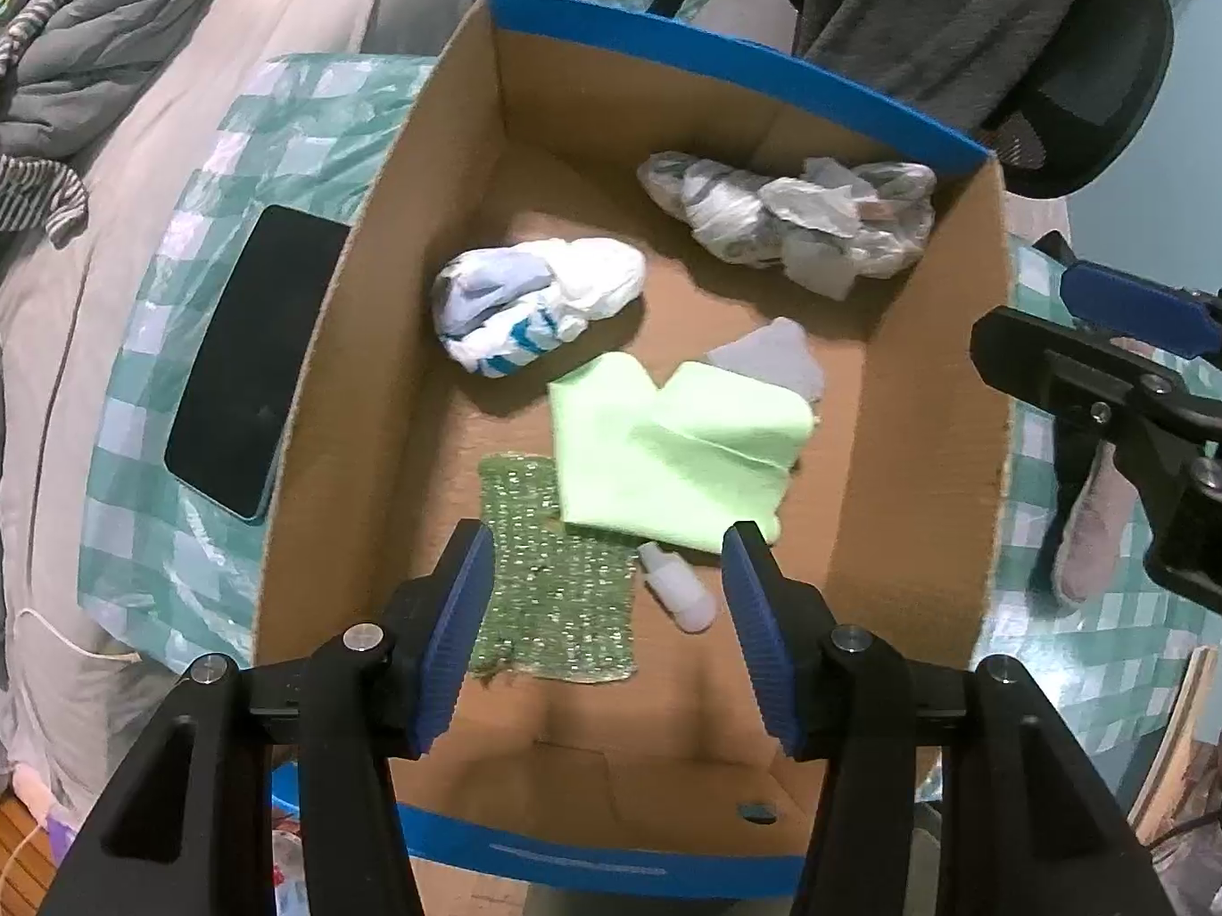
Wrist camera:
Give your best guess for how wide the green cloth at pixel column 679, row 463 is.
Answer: 0.105 m.
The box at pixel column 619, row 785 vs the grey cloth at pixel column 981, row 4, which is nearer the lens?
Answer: The box.
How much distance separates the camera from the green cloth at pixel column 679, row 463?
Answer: 0.233 m.
